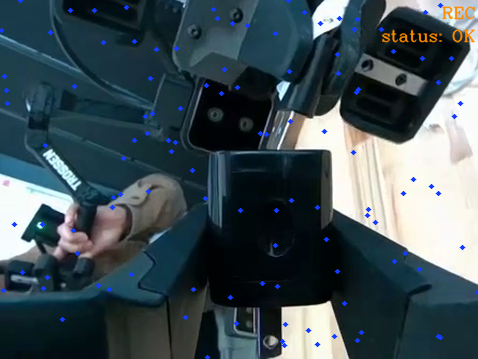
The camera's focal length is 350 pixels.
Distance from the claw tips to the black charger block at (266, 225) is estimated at 2 cm.
